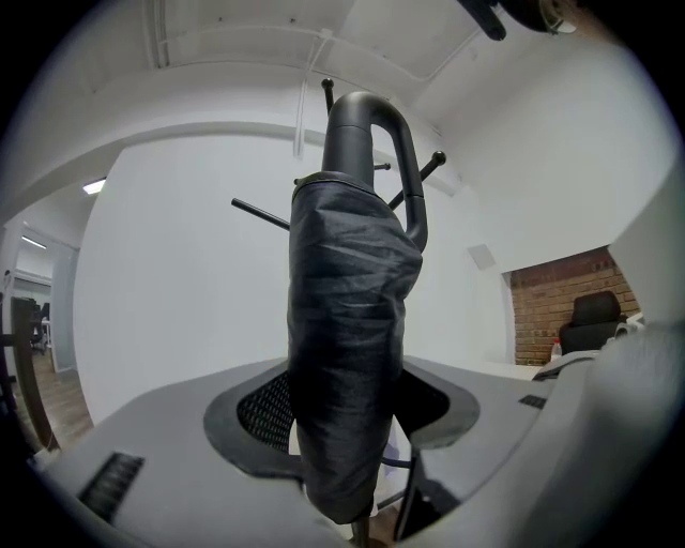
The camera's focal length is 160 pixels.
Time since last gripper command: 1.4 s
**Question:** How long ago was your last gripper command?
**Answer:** Your last gripper command was 1.4 seconds ago.

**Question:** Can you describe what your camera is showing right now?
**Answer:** A folded black umbrella with a looped handle stands upright in front of a grey surface in a white-walled room, with a brick wall and a dark chair off to the right.

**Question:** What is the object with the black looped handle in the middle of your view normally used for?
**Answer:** Keeping off the rain

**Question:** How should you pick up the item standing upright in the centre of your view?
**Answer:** Grip it firmly by its looped handle and lift it straight up without tugging on the fabric.

**Question:** The black umbrella located at x=343, y=300 — depth? Measure in centimeters. Leave out the unit.
**Answer:** 7.0

